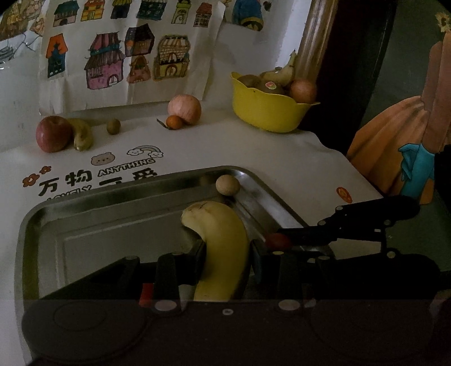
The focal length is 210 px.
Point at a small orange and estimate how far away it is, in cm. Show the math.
Location: (174, 122)
Edges: (165, 122), (183, 122)
Size in pixels = 183 - 165 = 18 px
Real size ≈ 3.4 cm
Distance = focal length * real size / size in pixels = 210 * 3.4 / 18 = 39.7 cm
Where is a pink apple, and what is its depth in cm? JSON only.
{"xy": [185, 108], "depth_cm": 37.4}
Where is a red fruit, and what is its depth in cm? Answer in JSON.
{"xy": [278, 241], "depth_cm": 18.2}
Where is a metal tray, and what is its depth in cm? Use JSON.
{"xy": [112, 208], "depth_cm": 21.3}
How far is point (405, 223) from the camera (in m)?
0.127
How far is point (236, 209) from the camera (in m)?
0.255
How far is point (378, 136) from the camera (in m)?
0.537
